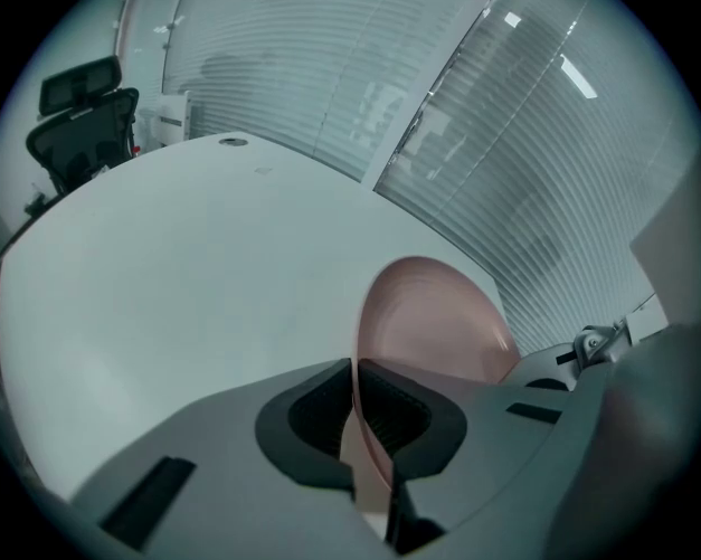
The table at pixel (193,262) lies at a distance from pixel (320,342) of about 12.5 centimetres.
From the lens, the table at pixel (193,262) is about 11.1 centimetres away.
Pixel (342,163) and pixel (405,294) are 34.3 centimetres apart.
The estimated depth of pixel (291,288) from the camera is 13.7 centimetres.
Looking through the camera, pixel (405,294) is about 16.6 centimetres away.
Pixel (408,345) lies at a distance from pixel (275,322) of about 11.7 centimetres.
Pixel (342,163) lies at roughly 34.4 centimetres from the camera.
